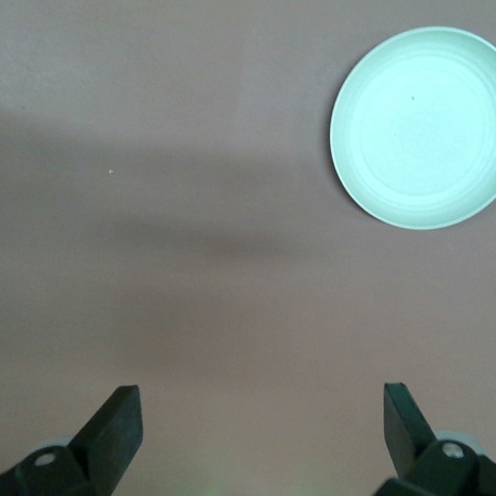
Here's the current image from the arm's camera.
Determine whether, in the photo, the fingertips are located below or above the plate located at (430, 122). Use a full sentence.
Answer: In the photo, the fingertips are below the plate located at (430, 122).
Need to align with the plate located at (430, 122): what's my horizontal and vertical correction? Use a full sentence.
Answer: In the wrist camera view, aligning the jaws with the plate located at (430, 122) takes a move of 7.1 inches to the right and 6.4 inches up.
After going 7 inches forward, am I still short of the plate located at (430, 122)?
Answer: Yes.
